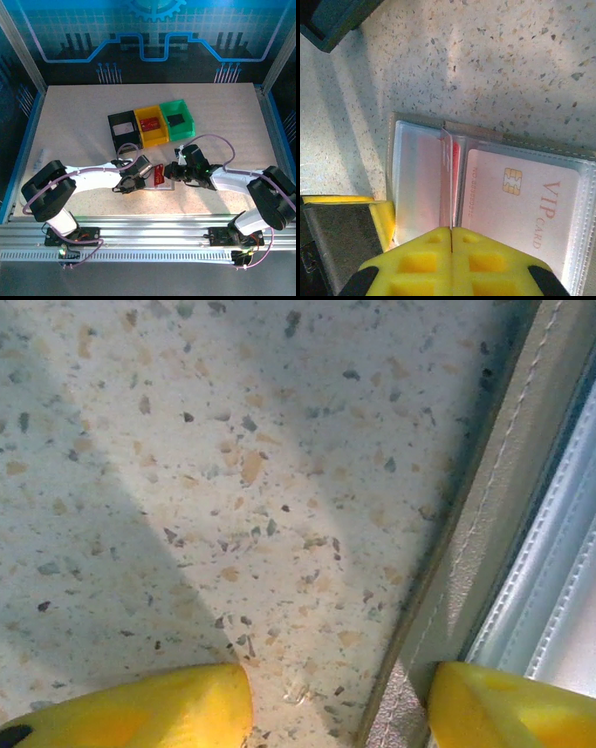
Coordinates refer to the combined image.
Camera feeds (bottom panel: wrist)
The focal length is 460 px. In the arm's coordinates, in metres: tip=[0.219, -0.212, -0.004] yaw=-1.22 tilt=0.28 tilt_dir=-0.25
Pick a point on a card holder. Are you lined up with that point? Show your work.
Card holder: pixel (472, 539)
Spot straight below the gripper: (337, 683)
Error right in the image ≈ 0.024 m
Error up in the image ≈ 0.031 m
Image right, in the arm's axes = (cos(yaw), sin(yaw)) = (cos(-1.22), sin(-1.22)) = (0.344, -0.939)
Image up, in the arm's axes = (-sin(yaw), cos(yaw)) = (0.939, 0.344)
Move = error right · image right + error up · image up = 0.024 · (0.344, -0.939) + 0.031 · (0.939, 0.344) = (0.037, -0.012) m
New position = tip + move = (0.219, -0.212) + (0.037, -0.012) = (0.256, -0.224) m
Length of the move = √(0.037² + (-0.012)²) = 0.039 m
Lined up (within 0.02 m)? 0.039 ≥ 0.02, so no
